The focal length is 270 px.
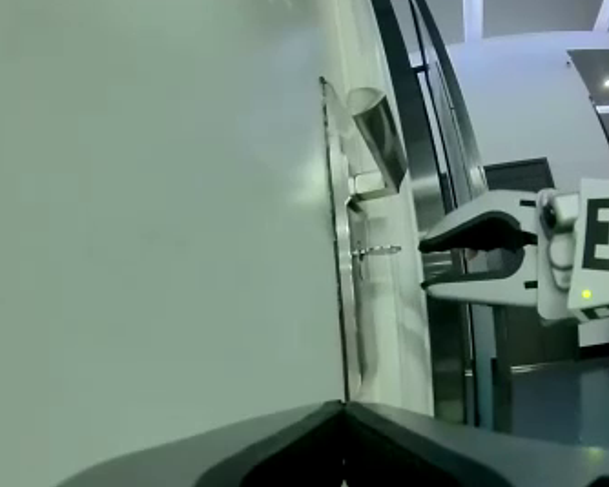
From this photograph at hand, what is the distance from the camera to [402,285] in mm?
311

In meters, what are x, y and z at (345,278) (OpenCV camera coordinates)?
(0.035, 0.030, 0.236)

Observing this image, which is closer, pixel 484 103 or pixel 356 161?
pixel 356 161

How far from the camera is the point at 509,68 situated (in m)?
2.793

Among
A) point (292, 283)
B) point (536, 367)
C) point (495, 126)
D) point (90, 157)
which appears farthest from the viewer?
point (495, 126)

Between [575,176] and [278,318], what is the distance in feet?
12.632

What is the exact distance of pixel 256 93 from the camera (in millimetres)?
168

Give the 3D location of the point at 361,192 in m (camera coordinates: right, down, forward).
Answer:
(0.056, -0.051, 0.264)

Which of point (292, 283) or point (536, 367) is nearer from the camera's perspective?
point (292, 283)

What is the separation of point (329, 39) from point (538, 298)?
408 mm

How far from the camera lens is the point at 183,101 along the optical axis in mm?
113

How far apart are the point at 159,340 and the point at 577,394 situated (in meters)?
2.850

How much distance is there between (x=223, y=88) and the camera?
0.456 ft

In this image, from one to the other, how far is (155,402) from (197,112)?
120mm

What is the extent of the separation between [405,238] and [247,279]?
0.268 metres

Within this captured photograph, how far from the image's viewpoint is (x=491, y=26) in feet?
9.270

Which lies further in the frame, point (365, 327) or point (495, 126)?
point (495, 126)

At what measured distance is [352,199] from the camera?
26.4cm

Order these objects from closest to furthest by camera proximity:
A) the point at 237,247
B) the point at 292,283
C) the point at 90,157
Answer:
1. the point at 90,157
2. the point at 237,247
3. the point at 292,283

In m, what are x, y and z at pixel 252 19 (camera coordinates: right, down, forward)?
(-0.041, -0.163, 0.172)

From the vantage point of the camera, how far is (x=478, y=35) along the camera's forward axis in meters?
2.980

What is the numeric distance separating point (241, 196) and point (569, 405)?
264.1 cm

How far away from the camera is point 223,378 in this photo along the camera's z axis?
108mm
